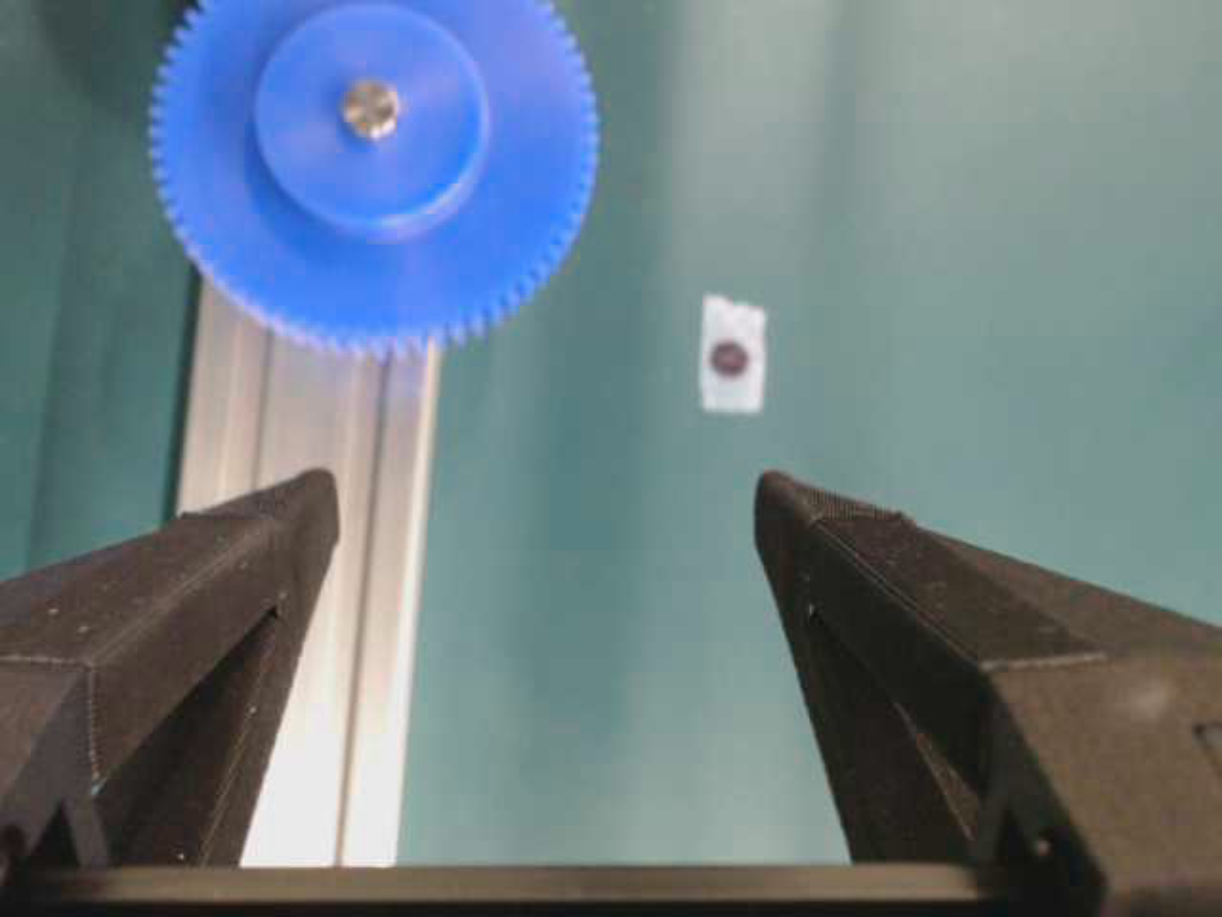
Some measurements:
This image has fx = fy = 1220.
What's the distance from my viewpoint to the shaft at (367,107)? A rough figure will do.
approx. 25 centimeters
